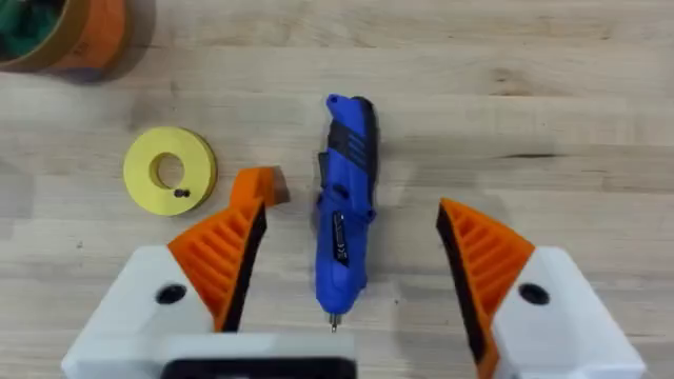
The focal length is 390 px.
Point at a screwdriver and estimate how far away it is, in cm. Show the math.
Position in the image: (345, 227)
Endpoints: (338, 325), (353, 97)
Size in the image = sqrt((353 - 338)^2 + (325 - 97)^2) = 228 px
Actual size: about 21.7 cm
Distance = focal length * actual size / size in the image = 390 * 21.7 / 228 = 37.1 cm
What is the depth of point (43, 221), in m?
0.404
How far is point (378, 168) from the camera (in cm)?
38.5
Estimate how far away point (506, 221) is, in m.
0.380
